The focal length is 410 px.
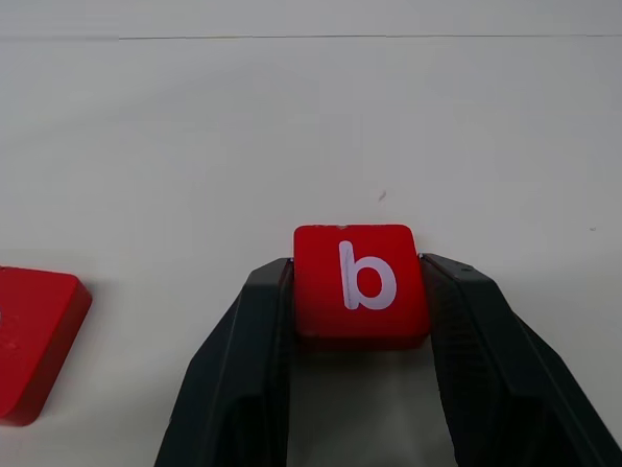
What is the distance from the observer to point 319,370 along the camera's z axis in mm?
101

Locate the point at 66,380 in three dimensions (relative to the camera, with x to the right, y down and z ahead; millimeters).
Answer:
(-56, 34, 93)

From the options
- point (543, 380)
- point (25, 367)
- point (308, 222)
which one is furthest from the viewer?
point (308, 222)

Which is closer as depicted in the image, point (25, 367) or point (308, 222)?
point (25, 367)

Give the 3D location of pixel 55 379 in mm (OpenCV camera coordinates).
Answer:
(-58, 33, 93)

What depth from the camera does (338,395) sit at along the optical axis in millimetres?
97

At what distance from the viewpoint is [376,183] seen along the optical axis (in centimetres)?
13.8

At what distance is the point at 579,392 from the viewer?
0.061m

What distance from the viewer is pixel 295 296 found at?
0.298ft

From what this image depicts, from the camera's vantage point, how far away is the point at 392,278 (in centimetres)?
9.4

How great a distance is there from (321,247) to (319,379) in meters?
0.032

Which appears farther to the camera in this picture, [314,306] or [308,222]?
[308,222]

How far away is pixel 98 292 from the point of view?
0.351 ft

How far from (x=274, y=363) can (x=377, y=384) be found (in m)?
0.045

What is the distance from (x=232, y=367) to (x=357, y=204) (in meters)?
0.080

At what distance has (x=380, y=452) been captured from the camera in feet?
0.291

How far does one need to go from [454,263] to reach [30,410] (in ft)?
0.310

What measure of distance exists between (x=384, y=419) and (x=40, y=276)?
0.284ft

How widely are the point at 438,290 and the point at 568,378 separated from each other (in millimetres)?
28

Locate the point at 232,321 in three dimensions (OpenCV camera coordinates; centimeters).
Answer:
(-1.4, 1.5, 7.2)

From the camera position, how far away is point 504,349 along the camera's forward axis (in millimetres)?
64

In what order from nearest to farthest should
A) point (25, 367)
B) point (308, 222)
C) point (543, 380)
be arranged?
point (543, 380)
point (25, 367)
point (308, 222)

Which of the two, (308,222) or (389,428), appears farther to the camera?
(308,222)
